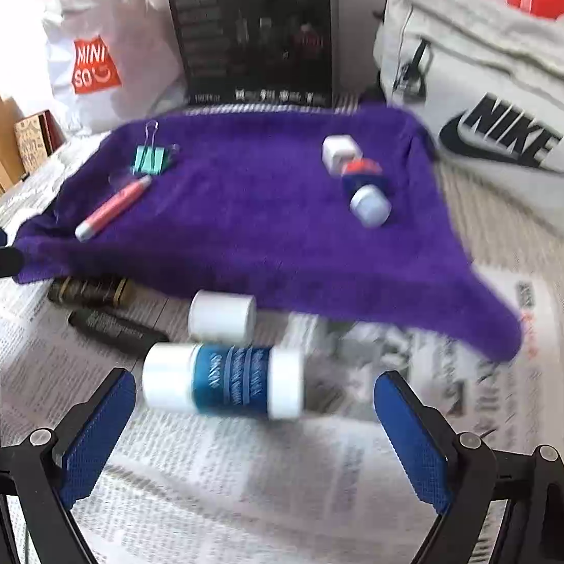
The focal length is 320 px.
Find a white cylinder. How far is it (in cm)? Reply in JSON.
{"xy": [259, 382], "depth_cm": 13.2}
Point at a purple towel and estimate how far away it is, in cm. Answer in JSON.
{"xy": [248, 213], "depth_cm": 24.2}
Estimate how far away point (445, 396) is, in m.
0.144
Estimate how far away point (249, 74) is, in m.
0.355
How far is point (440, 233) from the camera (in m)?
0.171
